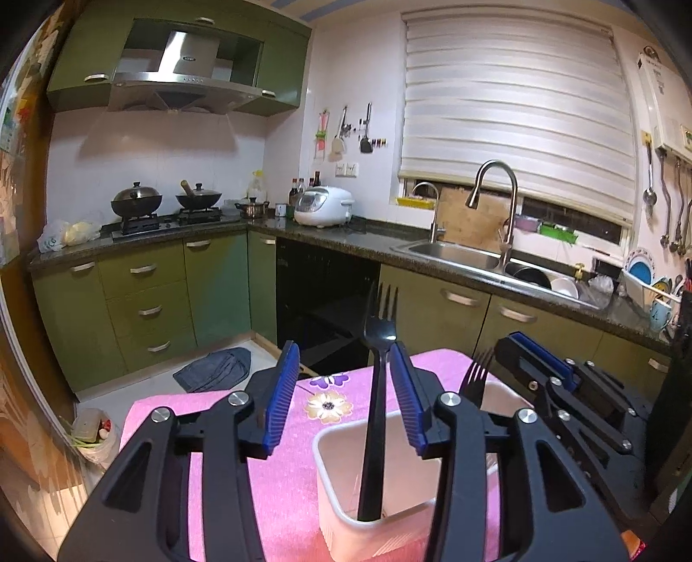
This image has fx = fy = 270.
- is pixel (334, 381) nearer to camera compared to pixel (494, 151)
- Yes
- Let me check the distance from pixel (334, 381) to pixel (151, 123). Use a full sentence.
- distance from pixel (334, 381) to pixel (151, 123) is roughly 188.5 cm
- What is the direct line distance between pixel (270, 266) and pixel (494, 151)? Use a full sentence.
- A string stretched from pixel (270, 266) to pixel (494, 151) would measure 134.2 cm.
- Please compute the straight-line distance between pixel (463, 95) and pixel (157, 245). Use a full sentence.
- The distance of pixel (463, 95) from pixel (157, 245) is about 177.7 cm.
